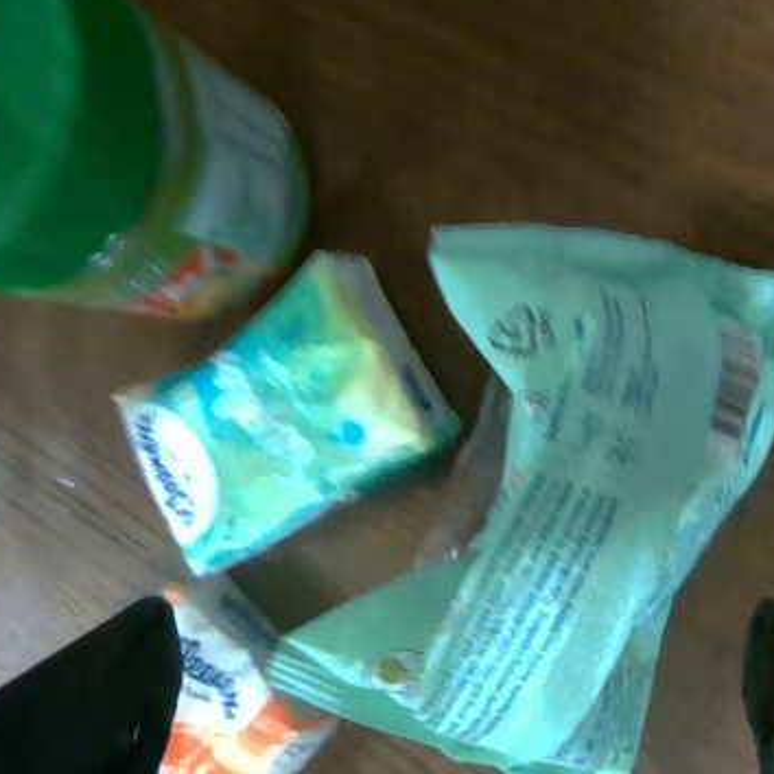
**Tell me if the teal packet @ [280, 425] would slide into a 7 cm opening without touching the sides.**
Yes

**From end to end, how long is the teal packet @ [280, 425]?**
I'd guess 7.4 cm.

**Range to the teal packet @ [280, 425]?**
It's roughly 16.2 cm from the lens.

